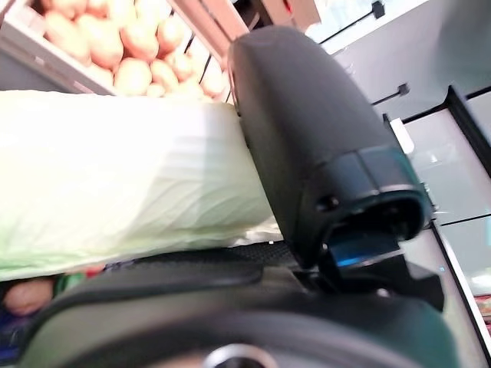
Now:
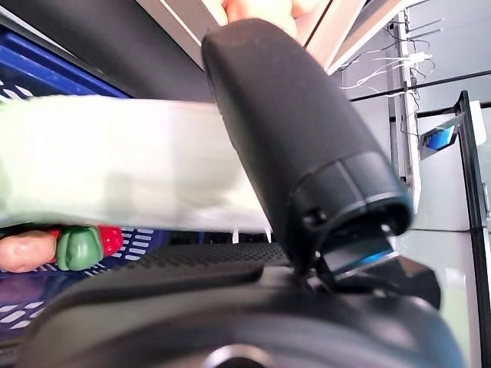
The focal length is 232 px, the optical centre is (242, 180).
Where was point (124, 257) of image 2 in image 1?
hidden
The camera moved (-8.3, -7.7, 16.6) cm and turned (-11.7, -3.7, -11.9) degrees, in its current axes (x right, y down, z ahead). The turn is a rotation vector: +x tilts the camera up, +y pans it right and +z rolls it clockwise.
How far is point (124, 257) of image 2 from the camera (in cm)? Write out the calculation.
Match in image 1: hidden, so can't triangulate
Estimated depth ≈ 51.7 cm
